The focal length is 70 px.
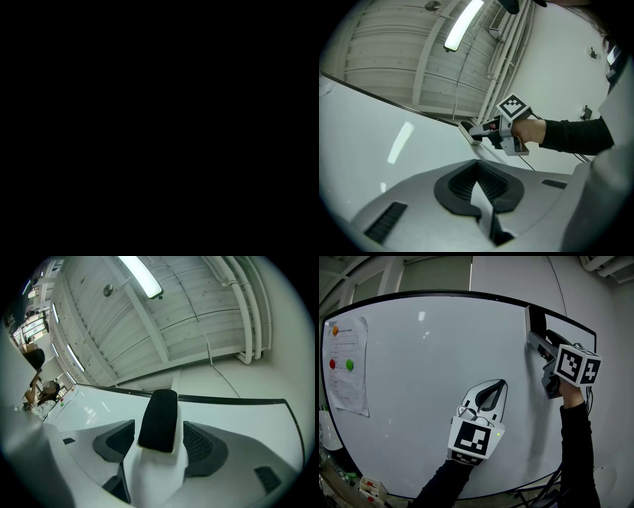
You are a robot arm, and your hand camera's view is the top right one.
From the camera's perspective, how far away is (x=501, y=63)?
108.9cm

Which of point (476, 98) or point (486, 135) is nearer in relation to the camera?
point (486, 135)

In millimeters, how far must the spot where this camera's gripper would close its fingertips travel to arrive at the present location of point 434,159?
94

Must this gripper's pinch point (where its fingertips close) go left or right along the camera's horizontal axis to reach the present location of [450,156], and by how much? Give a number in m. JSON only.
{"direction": "left", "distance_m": 0.068}

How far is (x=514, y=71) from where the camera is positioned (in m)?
1.315

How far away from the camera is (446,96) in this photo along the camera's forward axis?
1.292 m

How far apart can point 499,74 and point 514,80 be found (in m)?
0.405

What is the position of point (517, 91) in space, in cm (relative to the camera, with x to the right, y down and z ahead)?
(86.3, -70.9, 136.9)

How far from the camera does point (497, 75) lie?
117.4cm

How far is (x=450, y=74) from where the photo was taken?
110.6 centimetres

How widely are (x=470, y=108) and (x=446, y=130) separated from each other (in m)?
1.532

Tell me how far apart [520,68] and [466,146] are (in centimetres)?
196.1

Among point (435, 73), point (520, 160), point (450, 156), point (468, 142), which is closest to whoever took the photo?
point (450, 156)

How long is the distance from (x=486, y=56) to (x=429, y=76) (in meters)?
1.174

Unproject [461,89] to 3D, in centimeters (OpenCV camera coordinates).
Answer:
(-30.3, -70.0, 136.1)

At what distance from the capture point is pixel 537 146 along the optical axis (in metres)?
1.070

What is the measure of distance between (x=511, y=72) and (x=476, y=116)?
1.304 meters

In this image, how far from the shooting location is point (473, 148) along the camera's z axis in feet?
0.833

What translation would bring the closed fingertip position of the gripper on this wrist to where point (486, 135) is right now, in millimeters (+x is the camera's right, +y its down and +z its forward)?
(22, -22, 117)

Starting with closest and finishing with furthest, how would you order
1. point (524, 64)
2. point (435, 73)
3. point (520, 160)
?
point (520, 160)
point (435, 73)
point (524, 64)

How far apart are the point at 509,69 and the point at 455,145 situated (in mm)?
1905

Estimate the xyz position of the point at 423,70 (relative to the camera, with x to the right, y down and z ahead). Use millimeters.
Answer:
(-726, -742, 759)

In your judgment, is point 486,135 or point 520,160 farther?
point 520,160

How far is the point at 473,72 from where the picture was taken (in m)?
1.283

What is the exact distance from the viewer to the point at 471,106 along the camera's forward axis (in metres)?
1.707

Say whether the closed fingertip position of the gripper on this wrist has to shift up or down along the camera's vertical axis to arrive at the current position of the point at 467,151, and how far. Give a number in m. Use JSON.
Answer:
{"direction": "down", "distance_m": 0.027}

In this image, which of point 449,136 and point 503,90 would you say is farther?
point 503,90
